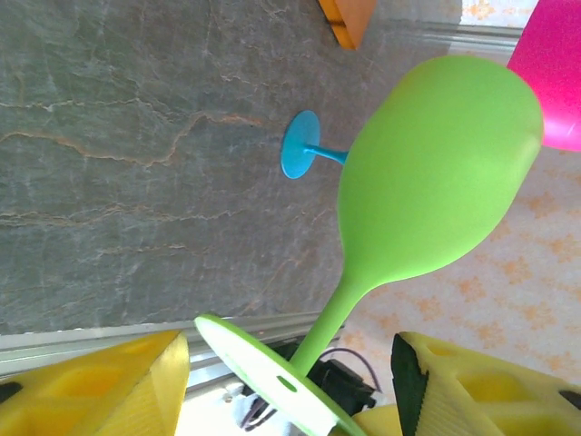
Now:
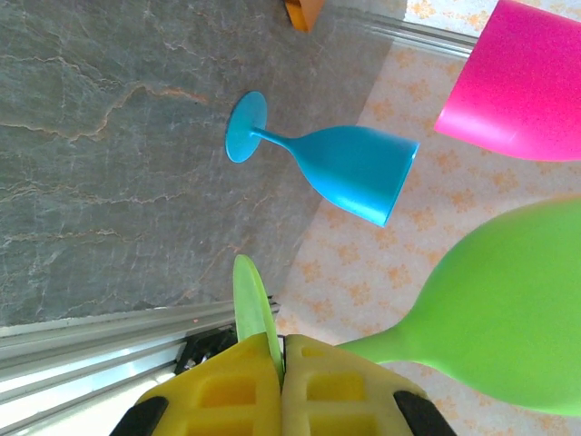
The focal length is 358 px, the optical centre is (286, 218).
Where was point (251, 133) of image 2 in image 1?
[305, 150]
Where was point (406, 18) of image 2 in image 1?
[462, 21]
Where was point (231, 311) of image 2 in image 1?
[296, 324]
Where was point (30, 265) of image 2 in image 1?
[117, 275]
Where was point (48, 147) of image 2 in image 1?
[129, 173]
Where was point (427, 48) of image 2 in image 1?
[488, 49]
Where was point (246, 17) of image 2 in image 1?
[294, 44]
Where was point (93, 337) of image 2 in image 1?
hidden
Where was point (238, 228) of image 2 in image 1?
[298, 242]
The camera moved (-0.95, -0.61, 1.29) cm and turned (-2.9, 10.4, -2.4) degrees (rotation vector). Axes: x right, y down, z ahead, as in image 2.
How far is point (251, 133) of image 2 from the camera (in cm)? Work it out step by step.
Same point in image 1: (305, 150)
Lens distortion: small
Corrected for the turn = (305, 150) rotated by (2.9, -10.4, 2.4) degrees = (243, 130)
Shift in x = 243 - 251 = -8 px, too small to triangulate
Depth ≈ 37.2 cm
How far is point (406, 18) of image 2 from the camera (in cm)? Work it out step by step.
Same point in image 1: (462, 21)
Lens distortion: small
Corrected for the turn = (462, 21) rotated by (2.9, -10.4, 2.4) degrees = (399, 18)
Shift in x = 399 - 406 = -7 px, too small to triangulate
Depth ≈ 84.8 cm
